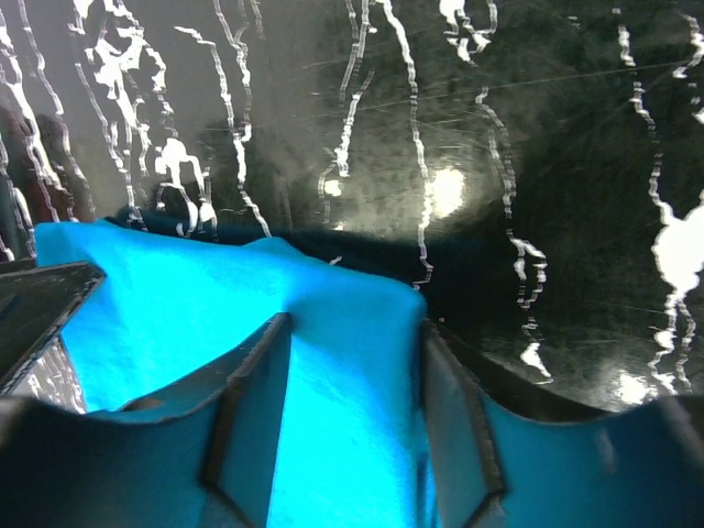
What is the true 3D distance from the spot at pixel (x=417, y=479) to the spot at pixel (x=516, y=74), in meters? 0.127 meters.
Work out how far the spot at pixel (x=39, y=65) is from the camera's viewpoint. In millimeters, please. 229 millimeters.
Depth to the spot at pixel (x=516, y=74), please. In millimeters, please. 111 millimeters.
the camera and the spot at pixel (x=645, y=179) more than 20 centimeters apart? No.
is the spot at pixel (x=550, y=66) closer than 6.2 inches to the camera Yes.
